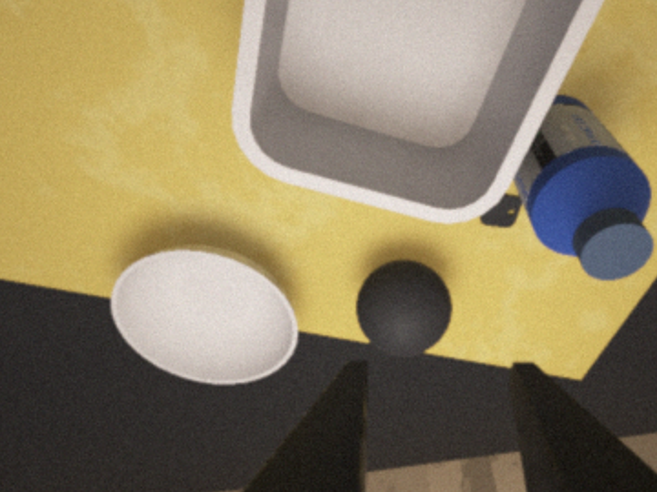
Query: distance from camera to the bin at (424, 6) in mm? Just the number.
Result: 265
Query: What is the distance between the camera and the key at (502, 212) in mm? Just the number.
Result: 329
Query: Tell me how far into the scene the bottle at (584, 192) sits, measured from the camera. [mm] Just the number.
Result: 215
Query: distance camera the bowl at (205, 314)
[mm] Just the number.
Result: 407
Query: Need depth of the surface at (488, 152) from the camera. [mm] Just the number.
Result: 256
Query: Which of the surface at (161, 219) or the ball at (404, 308) is the shorter distance from the camera?
Result: ball at (404, 308)
